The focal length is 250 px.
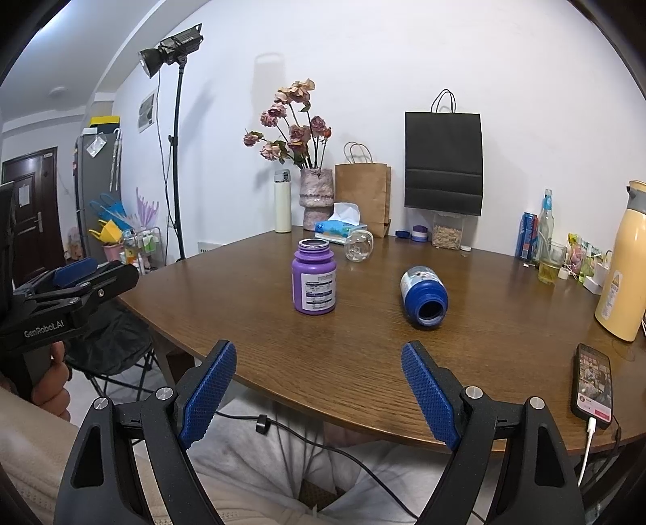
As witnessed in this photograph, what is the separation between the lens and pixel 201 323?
1.056 feet

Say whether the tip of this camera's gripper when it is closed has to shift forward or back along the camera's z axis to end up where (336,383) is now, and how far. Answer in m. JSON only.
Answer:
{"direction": "forward", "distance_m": 0.098}

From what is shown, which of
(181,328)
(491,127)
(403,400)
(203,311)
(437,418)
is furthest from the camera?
(491,127)

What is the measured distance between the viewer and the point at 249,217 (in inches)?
47.58

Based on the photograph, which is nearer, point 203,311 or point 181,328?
point 181,328

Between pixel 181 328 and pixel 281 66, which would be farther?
pixel 281 66

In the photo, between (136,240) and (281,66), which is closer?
(281,66)

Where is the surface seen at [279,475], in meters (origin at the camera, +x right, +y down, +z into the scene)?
(-0.055, 0.275, 0.254)

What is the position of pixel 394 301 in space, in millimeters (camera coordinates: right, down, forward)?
(123, 44, 391)

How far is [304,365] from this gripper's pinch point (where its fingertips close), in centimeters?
13.9

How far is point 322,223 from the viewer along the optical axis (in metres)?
0.77

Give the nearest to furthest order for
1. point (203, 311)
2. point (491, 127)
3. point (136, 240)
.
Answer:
1. point (203, 311)
2. point (491, 127)
3. point (136, 240)

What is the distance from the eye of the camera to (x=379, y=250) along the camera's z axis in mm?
688

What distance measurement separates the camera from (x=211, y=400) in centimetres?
8.0

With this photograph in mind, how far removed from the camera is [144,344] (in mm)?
808

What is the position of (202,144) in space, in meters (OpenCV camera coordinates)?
(-0.692, -0.771, 1.210)

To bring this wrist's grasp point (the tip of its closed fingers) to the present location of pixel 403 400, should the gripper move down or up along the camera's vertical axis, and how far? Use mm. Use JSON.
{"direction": "down", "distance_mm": 80}

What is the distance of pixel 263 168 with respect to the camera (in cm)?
107.4

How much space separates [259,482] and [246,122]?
1328 millimetres

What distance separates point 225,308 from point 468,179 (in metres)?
0.71

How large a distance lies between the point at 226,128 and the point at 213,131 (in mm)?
111

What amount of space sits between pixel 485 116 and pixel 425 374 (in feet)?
3.08

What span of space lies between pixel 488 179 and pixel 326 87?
0.72 metres

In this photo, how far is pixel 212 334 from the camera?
11.75 inches

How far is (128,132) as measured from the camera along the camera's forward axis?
64.31 inches

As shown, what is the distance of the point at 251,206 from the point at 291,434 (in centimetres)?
108.2

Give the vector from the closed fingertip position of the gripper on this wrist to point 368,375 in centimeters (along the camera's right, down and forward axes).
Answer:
(4.9, 6.7, 10.6)
